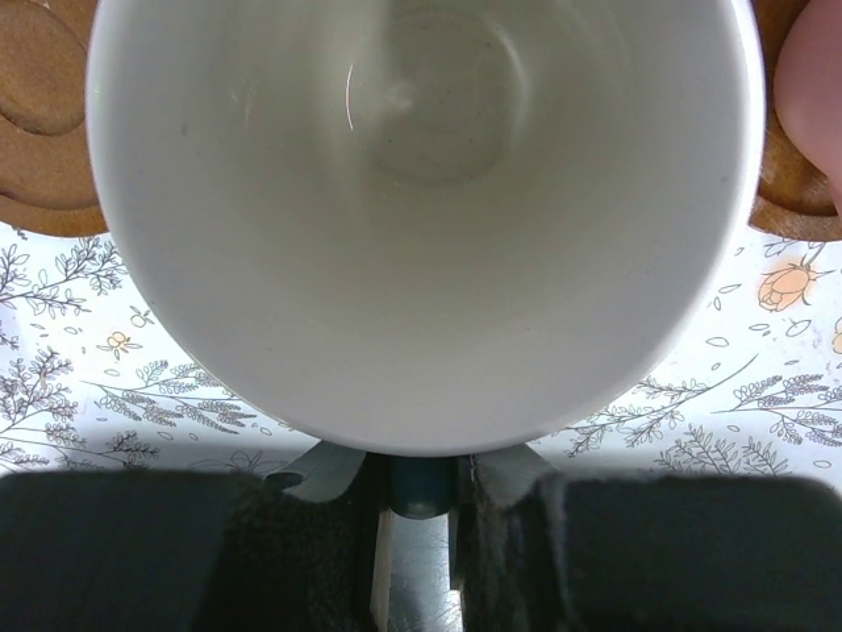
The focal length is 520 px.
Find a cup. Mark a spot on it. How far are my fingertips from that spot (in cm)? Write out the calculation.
Where the fingertips would meet: pixel (423, 386), depth ≈ 14.9 cm
Cup: pixel (311, 236), depth ≈ 10.9 cm
Forward = object depth - fingertip depth = 10.9 - 14.9 = -4.0 cm
Right of the fingertips ≈ -2.4 cm
Down from the fingertips ≈ -3.7 cm
Total distance = sqrt(forward^2 + right^2 + down^2) = sqrt((-4.0)^2 + (-2.4)^2 + (-3.7)^2) = 6.0 cm
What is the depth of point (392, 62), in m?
0.146
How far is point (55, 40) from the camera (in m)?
0.164
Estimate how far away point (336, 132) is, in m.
0.140
